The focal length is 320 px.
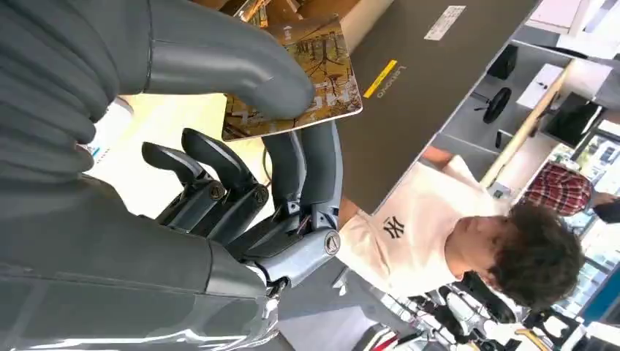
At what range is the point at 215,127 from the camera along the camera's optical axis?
0.461 metres

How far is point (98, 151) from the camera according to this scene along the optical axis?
345 millimetres

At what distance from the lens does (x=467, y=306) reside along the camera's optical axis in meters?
1.911

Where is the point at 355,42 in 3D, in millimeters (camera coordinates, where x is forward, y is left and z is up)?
(565, -81, 243)

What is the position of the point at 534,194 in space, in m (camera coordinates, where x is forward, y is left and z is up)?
(2.892, -2.063, -0.151)

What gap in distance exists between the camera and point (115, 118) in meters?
0.339

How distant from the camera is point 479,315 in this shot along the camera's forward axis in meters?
1.879

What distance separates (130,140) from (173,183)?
0.103m

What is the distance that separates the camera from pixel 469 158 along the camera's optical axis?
3.186 metres

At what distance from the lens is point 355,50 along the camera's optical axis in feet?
1.894

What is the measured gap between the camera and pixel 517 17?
0.400 meters

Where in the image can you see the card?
(331, 72)
